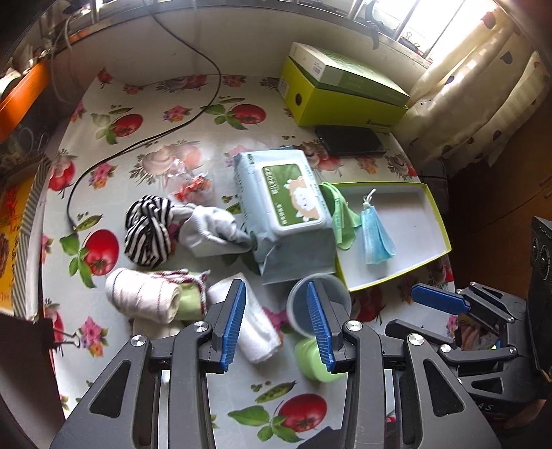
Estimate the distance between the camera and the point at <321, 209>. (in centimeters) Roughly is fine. About 24 cm
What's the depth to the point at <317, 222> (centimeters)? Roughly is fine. About 23 cm
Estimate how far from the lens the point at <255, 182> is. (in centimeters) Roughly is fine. About 24 cm
